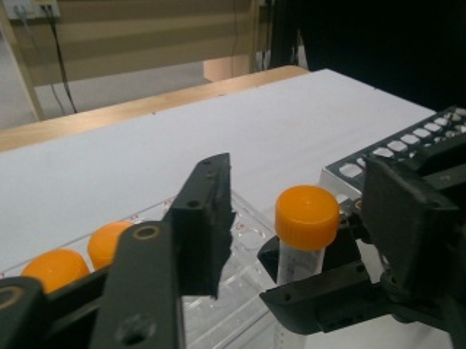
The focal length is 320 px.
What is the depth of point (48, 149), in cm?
37.5
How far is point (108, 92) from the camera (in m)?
2.056
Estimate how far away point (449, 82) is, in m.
1.046
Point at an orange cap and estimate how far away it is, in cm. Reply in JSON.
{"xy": [306, 205], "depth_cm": 10.4}
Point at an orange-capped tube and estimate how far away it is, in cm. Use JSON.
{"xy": [57, 266], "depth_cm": 11.2}
